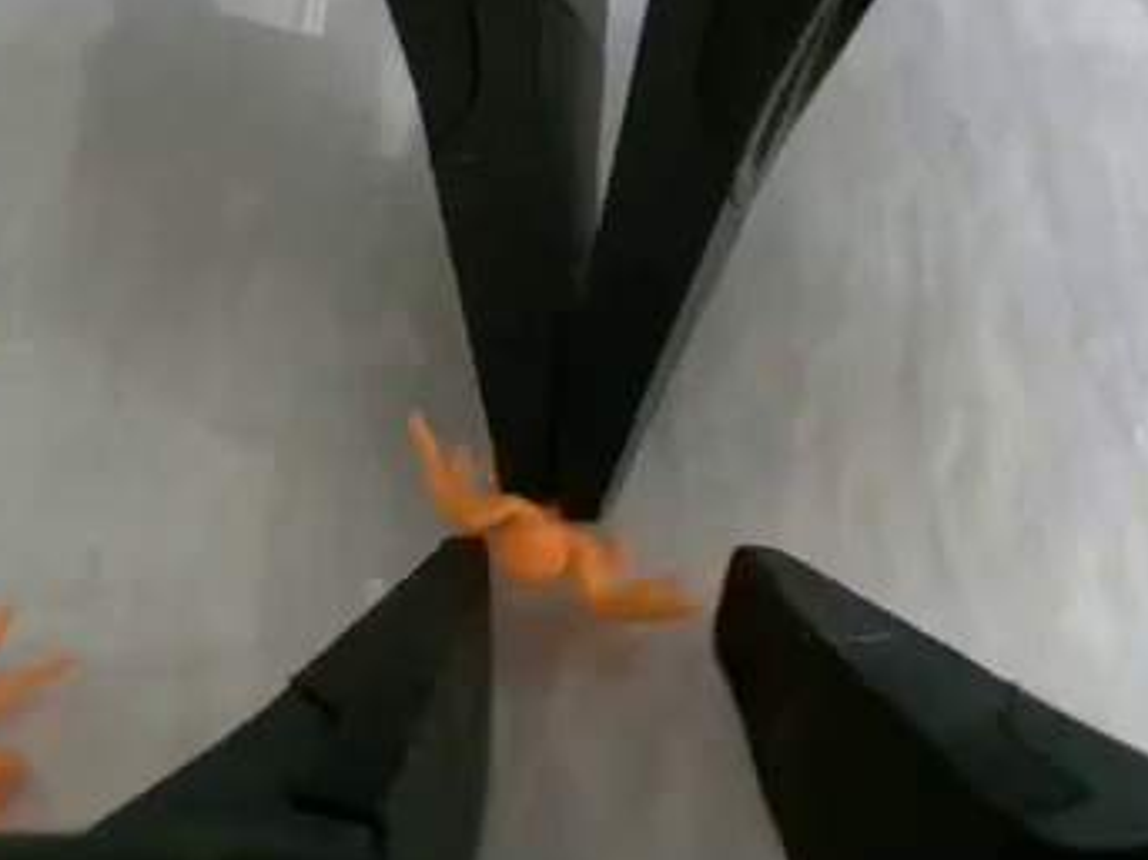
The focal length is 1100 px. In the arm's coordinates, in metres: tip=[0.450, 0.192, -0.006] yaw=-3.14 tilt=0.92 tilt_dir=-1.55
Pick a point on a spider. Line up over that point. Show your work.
Spider: pixel (547, 550)
Where the gripper would land: (639, 615)
Gap right in the picture ≈ -0.009 m
Gap up in the picture ≈ 0.005 m
Picture right, in the arm's axes = (cos(yaw), sin(yaw)) = (cos(-3.14), sin(-3.14)) = (-1.000, -0.002)
Picture up, in the arm's axes = (-sin(yaw), cos(yaw)) = (0.002, -1.000)
Move = gap right × picture right + gap up × picture up = -0.009 × (-1.000, -0.002) + 0.005 × (0.002, -1.000) = (0.009, -0.005) m
Target = tip + move = (0.450, 0.192) + (0.009, -0.005) = (0.459, 0.187) m
Distance to move = √(0.009² + (-0.005)²) = 0.010 m
Lined up before the move (within 0.02 m)? 0.010 < 0.02, so yes
